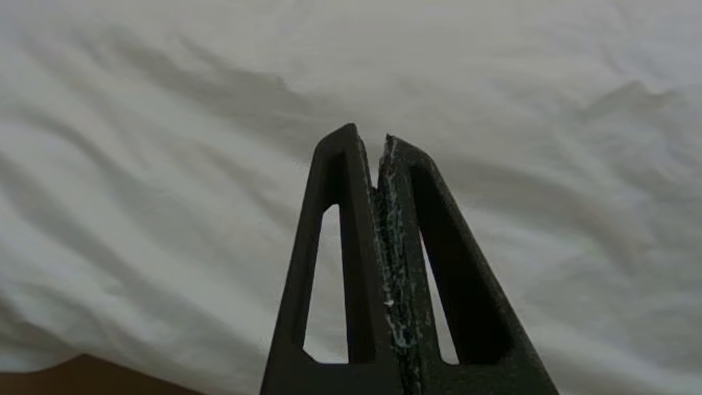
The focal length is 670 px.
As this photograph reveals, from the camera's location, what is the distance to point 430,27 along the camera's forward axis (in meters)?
0.58

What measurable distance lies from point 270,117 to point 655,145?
31.6 cm

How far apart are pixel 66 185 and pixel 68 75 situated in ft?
0.32

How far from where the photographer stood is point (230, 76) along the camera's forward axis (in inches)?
22.03

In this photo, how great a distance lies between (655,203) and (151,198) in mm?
412

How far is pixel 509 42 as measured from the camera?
0.57 meters

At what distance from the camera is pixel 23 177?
1.733 ft

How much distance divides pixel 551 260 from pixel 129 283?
0.35m

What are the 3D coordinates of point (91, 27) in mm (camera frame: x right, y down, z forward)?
(-223, -146, 571)

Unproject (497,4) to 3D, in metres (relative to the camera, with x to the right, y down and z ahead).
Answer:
(0.128, -0.170, 0.598)

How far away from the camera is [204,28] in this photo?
0.57 m

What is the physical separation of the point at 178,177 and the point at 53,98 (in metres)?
0.12

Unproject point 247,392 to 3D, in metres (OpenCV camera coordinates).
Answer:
(-0.087, 0.162, 0.564)

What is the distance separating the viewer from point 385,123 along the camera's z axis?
558mm

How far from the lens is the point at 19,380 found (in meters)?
0.96

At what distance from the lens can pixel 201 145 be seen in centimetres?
56.2

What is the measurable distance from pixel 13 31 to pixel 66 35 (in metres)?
0.05

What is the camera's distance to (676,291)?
57.7cm
